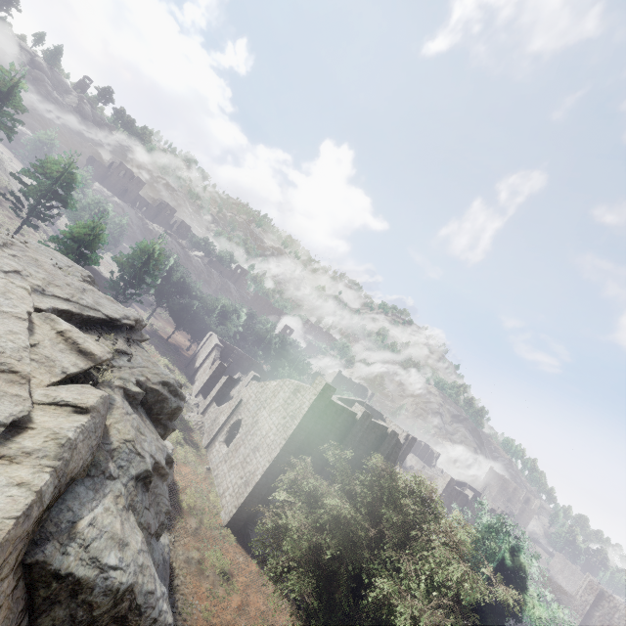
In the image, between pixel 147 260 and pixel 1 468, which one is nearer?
pixel 1 468

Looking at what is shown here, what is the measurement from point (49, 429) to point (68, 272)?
40.7ft

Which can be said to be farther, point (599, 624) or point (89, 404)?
point (599, 624)

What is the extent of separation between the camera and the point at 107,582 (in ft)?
14.1

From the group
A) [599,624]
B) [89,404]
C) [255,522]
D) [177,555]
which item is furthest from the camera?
[599,624]

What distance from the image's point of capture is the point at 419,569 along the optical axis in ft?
42.2

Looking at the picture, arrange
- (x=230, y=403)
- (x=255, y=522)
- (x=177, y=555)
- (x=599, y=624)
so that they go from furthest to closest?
(x=599, y=624) > (x=230, y=403) > (x=255, y=522) > (x=177, y=555)

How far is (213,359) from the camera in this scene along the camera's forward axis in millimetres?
42688

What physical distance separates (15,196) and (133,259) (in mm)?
11916

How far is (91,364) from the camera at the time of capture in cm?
721

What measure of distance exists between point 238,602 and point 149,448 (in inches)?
647

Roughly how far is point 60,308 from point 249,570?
68.7 feet

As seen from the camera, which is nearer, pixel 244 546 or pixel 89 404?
pixel 89 404

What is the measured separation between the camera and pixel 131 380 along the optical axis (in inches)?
368

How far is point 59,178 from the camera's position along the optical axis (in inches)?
1264

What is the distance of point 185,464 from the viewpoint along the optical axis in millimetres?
26016

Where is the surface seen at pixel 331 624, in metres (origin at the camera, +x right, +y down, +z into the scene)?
(0.67, 11.55, 11.61)

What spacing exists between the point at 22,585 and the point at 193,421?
32.3 meters

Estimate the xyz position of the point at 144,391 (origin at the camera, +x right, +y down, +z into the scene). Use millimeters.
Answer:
(-5391, 2516, 10000)

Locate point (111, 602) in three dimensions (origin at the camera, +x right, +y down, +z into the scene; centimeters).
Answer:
(-280, 400, 433)

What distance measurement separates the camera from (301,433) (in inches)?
938

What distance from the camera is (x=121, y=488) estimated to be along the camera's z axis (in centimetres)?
593

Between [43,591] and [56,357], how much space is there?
13.9 feet
